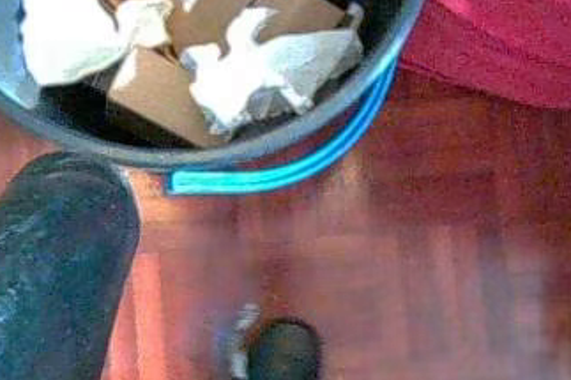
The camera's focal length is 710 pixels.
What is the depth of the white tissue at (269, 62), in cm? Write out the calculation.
Actual span ≈ 11.3 cm
Opposite edges: (191, 85), (356, 37)
Span in the image = √((356 - 191)² + (85 - 37)²) = 172 px
Depth = focal length × actual span / span in the image = 710 × 11.3 / 172 = 46.6 cm
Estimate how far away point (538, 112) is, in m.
0.666
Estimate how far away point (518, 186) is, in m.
0.659
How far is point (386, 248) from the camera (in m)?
0.651
